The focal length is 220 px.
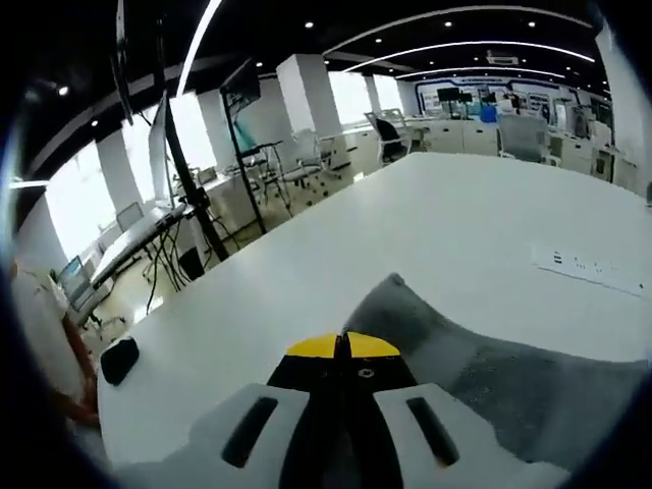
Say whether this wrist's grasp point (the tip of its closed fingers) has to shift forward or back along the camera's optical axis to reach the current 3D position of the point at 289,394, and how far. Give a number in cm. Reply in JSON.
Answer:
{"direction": "back", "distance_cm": 7.2}

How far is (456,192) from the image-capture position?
398mm

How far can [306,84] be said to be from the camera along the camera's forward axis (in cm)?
336.4

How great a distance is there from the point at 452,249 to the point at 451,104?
593.7cm

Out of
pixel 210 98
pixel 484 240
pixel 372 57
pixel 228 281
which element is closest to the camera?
pixel 484 240

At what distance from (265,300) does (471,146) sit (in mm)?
2442

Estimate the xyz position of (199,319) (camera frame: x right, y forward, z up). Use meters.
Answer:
(-0.187, 0.237, -0.111)

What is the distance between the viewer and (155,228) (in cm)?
30.2

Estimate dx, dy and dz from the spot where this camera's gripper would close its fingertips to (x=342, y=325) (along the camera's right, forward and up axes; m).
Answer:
(-0.005, 0.067, -0.028)

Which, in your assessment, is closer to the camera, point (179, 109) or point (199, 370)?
point (199, 370)

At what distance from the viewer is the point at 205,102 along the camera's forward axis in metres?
3.15

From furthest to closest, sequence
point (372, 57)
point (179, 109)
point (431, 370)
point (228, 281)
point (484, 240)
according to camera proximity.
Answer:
point (372, 57)
point (179, 109)
point (228, 281)
point (484, 240)
point (431, 370)

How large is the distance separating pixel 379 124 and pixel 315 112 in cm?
216.8

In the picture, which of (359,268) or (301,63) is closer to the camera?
(359,268)

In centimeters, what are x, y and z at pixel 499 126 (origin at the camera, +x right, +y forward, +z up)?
(149.3, 135.7, 101.9)

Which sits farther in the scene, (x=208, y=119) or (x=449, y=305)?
(x=208, y=119)

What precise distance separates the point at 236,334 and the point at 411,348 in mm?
183

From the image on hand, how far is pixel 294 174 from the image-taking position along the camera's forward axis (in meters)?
2.75

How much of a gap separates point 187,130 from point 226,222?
93.24 inches

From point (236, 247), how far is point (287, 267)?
2245mm

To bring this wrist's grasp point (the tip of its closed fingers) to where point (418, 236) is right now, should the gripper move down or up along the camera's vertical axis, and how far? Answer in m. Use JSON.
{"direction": "up", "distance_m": 0.057}

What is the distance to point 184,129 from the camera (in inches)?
118.52

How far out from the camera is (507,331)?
0.13 m

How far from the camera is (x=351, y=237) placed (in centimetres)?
33.6

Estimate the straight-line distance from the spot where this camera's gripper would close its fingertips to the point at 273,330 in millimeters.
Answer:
119

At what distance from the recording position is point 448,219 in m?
0.32

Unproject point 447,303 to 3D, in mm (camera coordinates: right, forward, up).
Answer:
(109, 186, -64)
